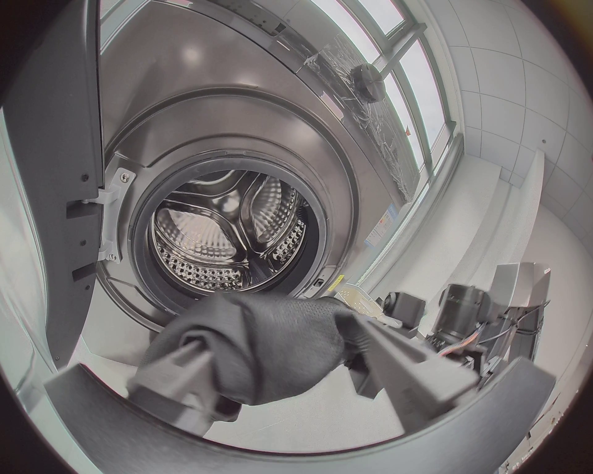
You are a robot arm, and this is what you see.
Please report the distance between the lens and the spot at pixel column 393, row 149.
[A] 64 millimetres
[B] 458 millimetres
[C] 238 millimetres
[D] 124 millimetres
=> C
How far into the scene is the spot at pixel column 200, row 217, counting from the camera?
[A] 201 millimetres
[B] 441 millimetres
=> B
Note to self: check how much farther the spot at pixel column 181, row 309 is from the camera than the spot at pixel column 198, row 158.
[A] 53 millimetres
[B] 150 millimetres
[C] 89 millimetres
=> C
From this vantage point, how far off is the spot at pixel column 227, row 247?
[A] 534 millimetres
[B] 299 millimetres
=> A
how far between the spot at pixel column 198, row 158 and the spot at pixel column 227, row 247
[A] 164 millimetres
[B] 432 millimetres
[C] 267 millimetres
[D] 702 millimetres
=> B
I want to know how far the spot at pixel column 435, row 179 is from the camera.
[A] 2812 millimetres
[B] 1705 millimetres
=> B
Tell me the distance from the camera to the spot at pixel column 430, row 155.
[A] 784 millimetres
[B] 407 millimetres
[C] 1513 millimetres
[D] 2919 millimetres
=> C
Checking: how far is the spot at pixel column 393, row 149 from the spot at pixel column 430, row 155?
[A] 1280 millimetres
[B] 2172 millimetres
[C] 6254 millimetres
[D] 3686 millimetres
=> B
